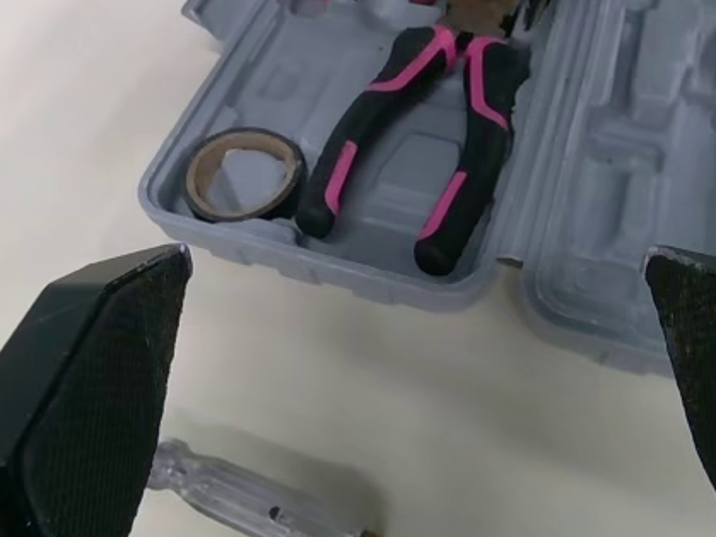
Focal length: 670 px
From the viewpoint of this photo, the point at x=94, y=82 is 282 millimeters away.
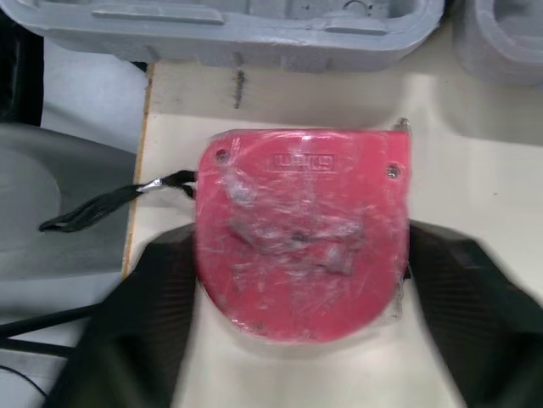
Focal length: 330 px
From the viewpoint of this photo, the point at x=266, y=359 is 99 millimeters away.
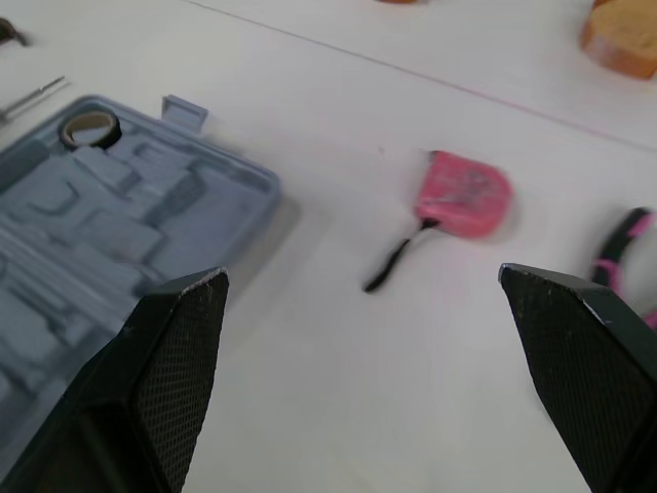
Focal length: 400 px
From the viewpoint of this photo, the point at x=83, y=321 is 215 millimeters away.
